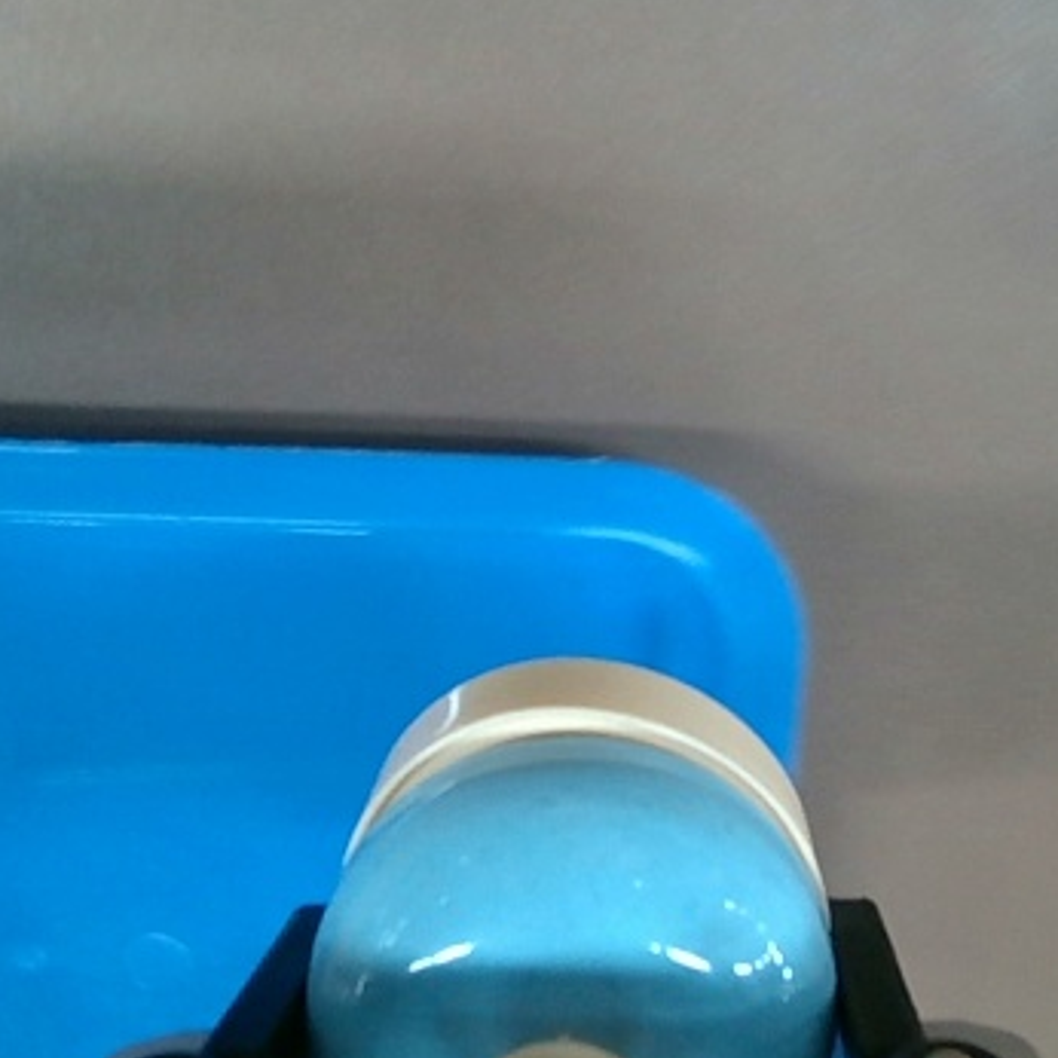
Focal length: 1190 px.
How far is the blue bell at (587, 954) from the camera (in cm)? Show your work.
Physical span ≈ 5.5 cm
Edges: (316, 954), (830, 954)
Apparent span = 830 - 316 = 514 px
Depth = focal length × physical span / apparent span = 1190 × 5.5 / 514 = 12.7 cm
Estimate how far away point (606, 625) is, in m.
0.246
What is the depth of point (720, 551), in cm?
21.0
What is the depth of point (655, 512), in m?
0.208
